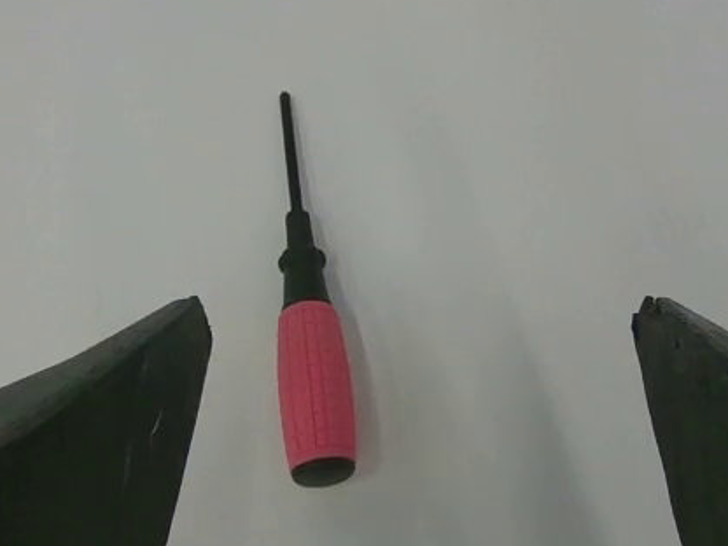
How far back from the lens is pixel [56, 268]?
27.7 centimetres
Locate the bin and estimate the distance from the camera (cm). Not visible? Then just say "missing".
missing
How much distance separates the camera from pixel [56, 515]?
9.5 centimetres
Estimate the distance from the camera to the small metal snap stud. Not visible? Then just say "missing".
missing
Locate the screwdriver and estimate the distance from the camera (cm). Not visible? Then just say "missing".
[314, 347], 23.3 centimetres
